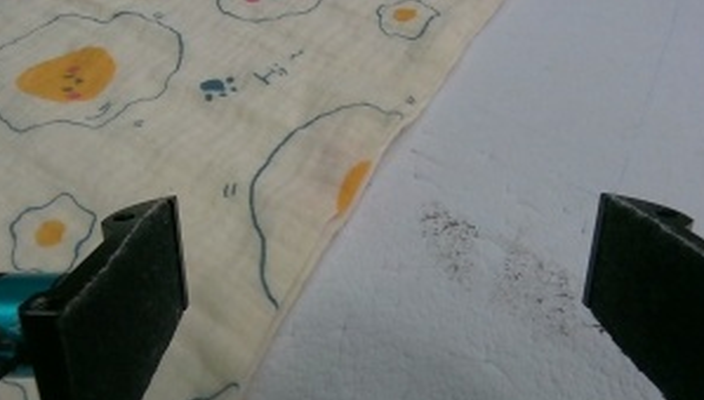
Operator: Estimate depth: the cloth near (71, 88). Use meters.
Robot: 0.197 m
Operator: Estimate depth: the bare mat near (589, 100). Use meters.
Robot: 0.196 m
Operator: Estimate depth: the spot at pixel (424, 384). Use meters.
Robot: 0.128 m
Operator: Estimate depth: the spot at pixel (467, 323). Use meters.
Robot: 0.139 m
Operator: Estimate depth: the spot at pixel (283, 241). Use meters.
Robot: 0.154 m
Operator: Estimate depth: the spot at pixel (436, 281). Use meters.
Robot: 0.146 m
